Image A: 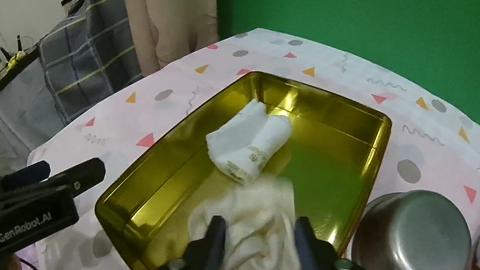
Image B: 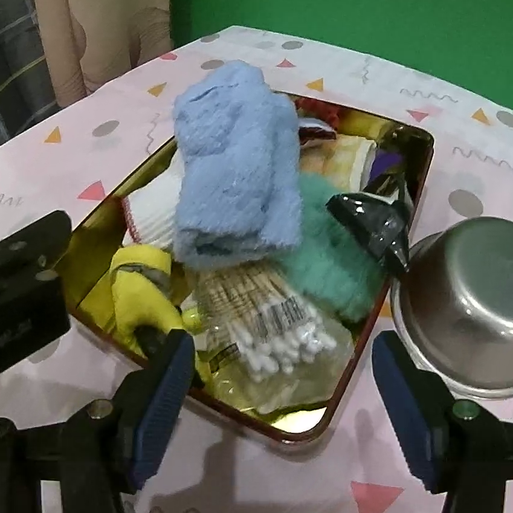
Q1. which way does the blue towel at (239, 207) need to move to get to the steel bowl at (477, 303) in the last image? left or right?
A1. right

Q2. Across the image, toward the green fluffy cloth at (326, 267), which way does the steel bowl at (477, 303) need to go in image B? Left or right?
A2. left

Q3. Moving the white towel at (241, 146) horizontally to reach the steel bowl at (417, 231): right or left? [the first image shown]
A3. right

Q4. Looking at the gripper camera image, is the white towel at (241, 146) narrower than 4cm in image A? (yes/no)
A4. no

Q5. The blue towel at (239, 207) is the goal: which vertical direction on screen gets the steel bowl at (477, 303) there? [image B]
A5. up

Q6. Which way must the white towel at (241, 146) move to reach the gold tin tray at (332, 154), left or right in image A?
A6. right

